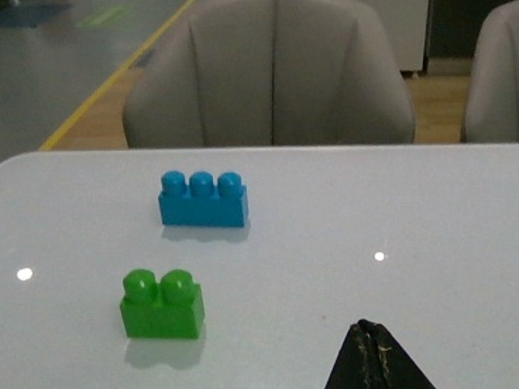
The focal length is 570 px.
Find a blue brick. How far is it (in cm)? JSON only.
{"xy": [196, 203], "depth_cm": 63.9}
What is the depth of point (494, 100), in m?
0.931
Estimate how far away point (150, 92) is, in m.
0.956
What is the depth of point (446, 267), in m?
0.589
